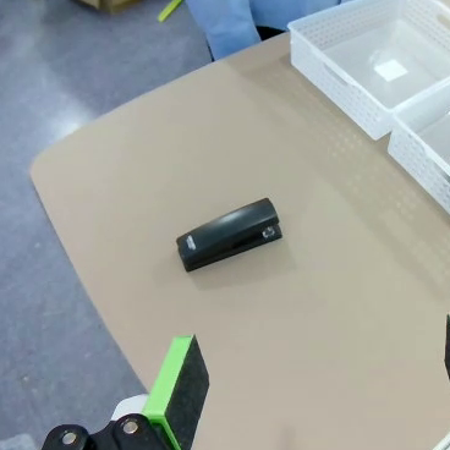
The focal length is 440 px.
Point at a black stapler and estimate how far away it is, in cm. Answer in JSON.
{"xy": [246, 228], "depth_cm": 47.8}
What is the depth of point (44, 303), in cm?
133.5
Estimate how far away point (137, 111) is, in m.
0.604
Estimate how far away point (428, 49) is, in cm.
74.0
